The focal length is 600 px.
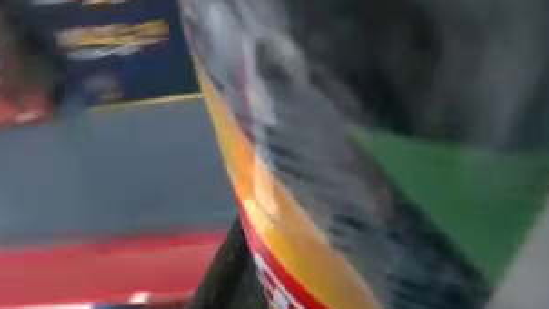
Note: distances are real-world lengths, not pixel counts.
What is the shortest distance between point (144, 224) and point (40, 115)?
12.4 cm

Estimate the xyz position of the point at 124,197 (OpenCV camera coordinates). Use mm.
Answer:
(-86, 26, 370)

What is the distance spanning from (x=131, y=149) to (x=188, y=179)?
47mm

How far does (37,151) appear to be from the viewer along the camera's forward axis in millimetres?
404

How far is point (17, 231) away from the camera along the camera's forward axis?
14.34 inches

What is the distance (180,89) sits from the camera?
1.360ft

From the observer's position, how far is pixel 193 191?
363 mm

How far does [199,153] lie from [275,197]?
0.334 m

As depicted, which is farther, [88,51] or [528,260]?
[88,51]

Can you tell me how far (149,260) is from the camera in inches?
14.00

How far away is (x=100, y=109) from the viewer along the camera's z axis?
0.421 meters

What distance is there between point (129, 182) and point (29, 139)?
83mm

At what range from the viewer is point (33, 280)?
370 mm

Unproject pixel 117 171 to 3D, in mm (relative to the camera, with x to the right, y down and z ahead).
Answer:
(-93, 11, 383)

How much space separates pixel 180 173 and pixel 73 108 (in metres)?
0.101

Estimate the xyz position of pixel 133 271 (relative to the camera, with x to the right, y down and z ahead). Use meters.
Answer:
(-0.080, 0.068, 0.361)

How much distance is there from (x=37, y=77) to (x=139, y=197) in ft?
0.353

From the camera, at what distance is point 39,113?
425 millimetres

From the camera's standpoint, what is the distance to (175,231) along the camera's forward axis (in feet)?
1.145

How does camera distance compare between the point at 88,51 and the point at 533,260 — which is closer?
the point at 533,260
